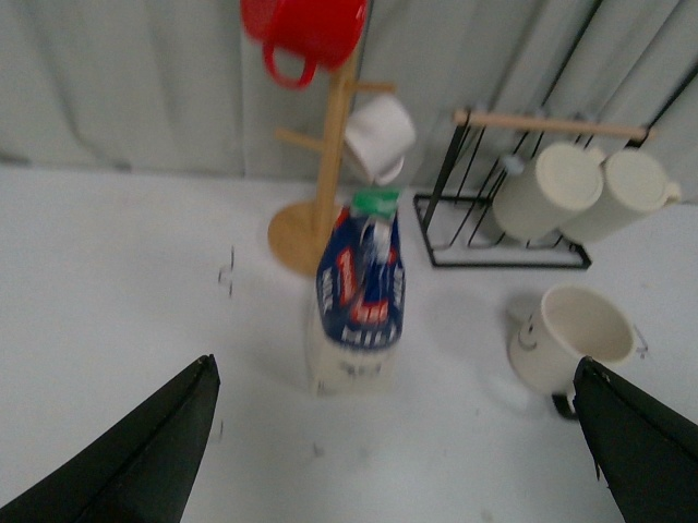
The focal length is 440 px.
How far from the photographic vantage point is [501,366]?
18.14 inches

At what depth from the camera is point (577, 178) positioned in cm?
43.1

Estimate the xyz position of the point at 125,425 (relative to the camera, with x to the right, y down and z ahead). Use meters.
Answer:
(-0.039, 0.027, 0.075)

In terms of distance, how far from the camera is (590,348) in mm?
446

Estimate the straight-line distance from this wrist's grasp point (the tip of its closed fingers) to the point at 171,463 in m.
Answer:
0.049

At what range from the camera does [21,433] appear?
352 mm

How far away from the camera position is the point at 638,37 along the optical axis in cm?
45.3

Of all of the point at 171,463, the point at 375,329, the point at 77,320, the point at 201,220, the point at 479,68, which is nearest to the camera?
the point at 171,463

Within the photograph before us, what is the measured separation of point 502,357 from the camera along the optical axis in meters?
0.468

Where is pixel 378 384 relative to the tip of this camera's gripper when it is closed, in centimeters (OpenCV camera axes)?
(1.8, 8.3, 29.2)

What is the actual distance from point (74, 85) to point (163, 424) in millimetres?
503

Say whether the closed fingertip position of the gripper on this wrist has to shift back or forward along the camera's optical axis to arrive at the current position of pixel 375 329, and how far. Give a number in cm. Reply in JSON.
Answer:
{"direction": "forward", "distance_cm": 19.8}

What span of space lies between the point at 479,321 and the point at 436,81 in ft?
0.891

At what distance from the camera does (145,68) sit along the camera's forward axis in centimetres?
43.4

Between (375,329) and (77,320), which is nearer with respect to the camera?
(375,329)

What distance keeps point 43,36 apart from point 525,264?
0.576 meters

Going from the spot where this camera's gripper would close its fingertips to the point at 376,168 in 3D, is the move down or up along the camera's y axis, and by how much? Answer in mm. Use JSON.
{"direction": "up", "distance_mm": 124}

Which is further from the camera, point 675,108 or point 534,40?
point 675,108

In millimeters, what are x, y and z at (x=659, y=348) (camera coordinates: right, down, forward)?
(371, 95, 516)

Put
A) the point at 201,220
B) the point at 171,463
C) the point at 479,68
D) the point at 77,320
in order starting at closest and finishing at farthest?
the point at 171,463 < the point at 77,320 < the point at 479,68 < the point at 201,220

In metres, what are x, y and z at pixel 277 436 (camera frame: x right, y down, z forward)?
(-0.063, 0.147, 0.380)

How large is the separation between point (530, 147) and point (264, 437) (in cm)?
45.2

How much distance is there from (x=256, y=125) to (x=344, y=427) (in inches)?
13.42

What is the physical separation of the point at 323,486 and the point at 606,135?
469 millimetres

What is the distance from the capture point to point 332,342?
0.323 metres

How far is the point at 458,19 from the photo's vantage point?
41.6 centimetres

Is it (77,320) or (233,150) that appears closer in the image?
(77,320)
